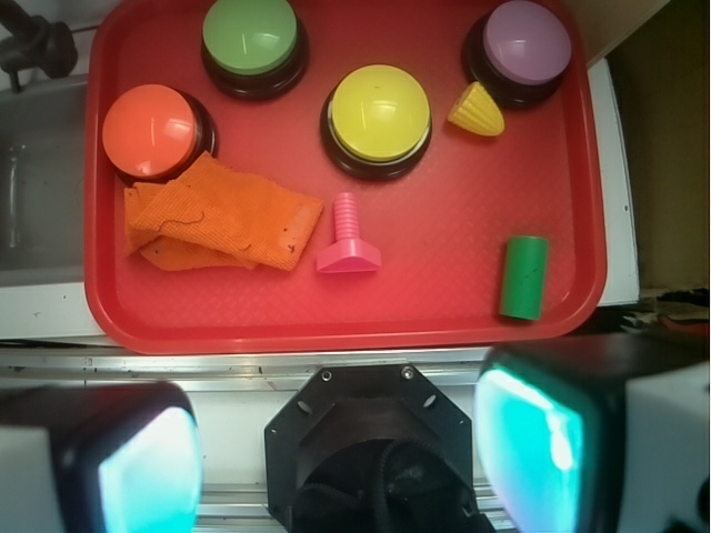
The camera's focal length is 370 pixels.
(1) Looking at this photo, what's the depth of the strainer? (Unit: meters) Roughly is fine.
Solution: Not in this picture
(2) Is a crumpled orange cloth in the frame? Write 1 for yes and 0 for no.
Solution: 1
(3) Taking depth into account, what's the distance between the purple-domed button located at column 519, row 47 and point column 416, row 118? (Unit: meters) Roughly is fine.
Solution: 0.10 m
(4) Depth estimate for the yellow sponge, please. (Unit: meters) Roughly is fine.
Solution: Not visible
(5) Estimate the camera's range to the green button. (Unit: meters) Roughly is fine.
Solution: 0.28 m
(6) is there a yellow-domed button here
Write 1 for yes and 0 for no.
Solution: 1
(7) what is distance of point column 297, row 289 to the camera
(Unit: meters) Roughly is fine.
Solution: 0.31 m
